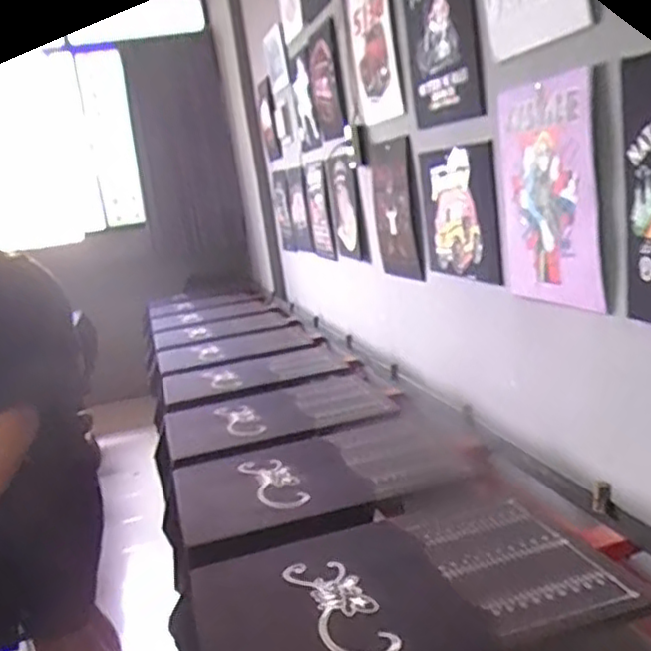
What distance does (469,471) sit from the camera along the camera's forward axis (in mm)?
1389

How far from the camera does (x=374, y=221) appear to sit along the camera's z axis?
6.961ft

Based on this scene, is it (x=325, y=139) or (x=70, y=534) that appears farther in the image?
(x=325, y=139)

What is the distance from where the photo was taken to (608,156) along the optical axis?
1097 millimetres

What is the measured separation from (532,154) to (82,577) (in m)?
1.272

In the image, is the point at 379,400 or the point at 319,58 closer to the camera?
the point at 379,400

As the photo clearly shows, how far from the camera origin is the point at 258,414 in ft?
6.030

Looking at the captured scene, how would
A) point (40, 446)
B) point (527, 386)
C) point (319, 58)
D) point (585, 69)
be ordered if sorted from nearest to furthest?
point (585, 69) → point (40, 446) → point (527, 386) → point (319, 58)

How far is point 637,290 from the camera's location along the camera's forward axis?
1089 mm

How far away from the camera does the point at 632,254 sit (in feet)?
3.518

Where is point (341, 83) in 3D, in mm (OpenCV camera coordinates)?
(48, -728, 2103)

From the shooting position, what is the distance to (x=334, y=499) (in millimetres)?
1333

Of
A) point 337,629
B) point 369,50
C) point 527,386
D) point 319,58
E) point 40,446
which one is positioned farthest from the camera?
point 319,58

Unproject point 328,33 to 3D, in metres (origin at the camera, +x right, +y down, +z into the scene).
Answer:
(0.009, -0.877, 2.100)

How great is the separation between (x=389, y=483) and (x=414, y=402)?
0.653 m

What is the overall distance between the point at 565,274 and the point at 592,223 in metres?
0.114

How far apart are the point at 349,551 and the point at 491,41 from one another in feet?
3.181

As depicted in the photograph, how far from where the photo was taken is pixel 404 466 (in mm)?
1469

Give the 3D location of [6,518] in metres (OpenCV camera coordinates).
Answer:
(-0.578, 0.351, 1.248)

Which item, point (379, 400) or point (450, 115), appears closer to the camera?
point (450, 115)

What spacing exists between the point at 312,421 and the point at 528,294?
689mm

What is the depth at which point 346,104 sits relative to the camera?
214.8 centimetres

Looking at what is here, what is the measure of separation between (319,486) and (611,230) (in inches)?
28.43
